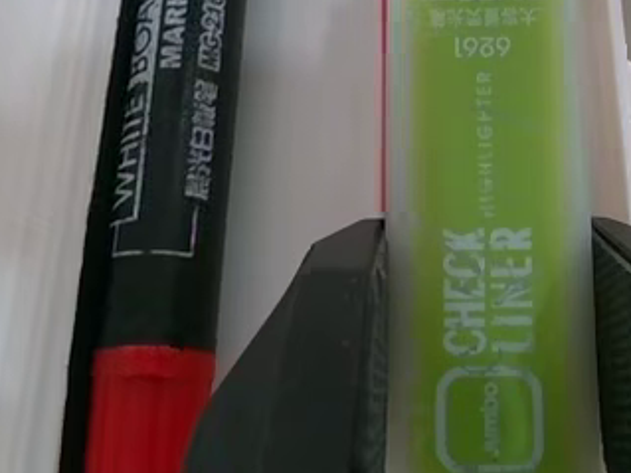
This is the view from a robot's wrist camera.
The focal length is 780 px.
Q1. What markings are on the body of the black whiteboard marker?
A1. It has white printed lettering, including some Chinese characters, and thin white lines.

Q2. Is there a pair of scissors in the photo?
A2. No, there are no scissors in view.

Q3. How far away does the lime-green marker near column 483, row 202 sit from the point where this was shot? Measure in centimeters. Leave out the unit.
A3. 9

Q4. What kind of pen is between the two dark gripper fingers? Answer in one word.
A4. Highlighter

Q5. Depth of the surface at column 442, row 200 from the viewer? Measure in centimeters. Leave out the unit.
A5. 9

